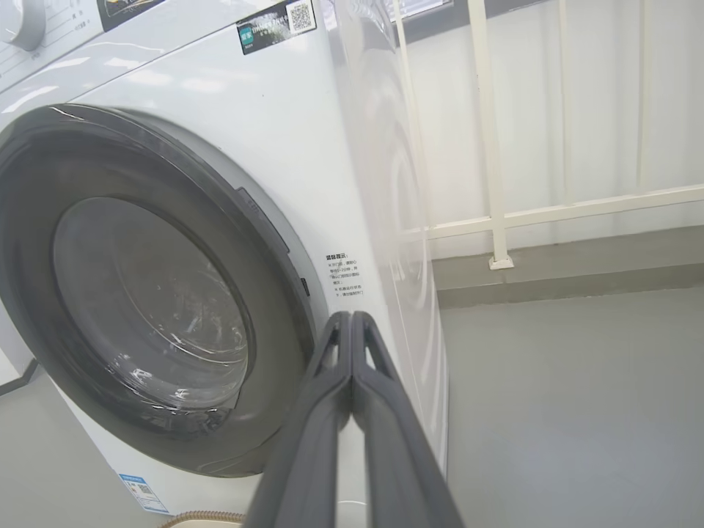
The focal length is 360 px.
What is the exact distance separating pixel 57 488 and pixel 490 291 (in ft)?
4.360

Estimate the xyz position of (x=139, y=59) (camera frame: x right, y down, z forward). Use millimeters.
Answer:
(-195, -188, 334)

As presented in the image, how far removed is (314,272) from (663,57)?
120.4cm

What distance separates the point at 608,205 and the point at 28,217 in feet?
4.485

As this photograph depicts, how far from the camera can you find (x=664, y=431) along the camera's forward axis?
62.2 cm

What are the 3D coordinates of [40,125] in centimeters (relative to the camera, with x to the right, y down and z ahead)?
(-28.9, -12.9, 32.7)

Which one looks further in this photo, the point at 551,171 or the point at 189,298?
the point at 551,171

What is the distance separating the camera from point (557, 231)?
1.317m

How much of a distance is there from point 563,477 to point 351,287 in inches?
21.46

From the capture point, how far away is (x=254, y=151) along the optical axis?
0.335 meters

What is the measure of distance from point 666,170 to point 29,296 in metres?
1.524

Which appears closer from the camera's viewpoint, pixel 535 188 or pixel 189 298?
pixel 189 298

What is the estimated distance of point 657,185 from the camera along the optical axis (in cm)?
109.5

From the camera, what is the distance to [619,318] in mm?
960

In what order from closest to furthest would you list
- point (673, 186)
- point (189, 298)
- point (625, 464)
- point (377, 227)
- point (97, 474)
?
point (377, 227) → point (189, 298) → point (625, 464) → point (97, 474) → point (673, 186)

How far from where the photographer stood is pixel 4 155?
0.361m

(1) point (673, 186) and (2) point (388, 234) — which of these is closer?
(2) point (388, 234)

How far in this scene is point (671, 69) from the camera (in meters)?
0.990

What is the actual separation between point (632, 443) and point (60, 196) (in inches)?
36.91

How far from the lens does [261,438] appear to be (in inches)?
16.67

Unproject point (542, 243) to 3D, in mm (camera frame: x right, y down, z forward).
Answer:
(695, -72, 1349)

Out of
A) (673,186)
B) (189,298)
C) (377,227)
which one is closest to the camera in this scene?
(377,227)

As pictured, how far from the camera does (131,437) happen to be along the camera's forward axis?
0.509 meters
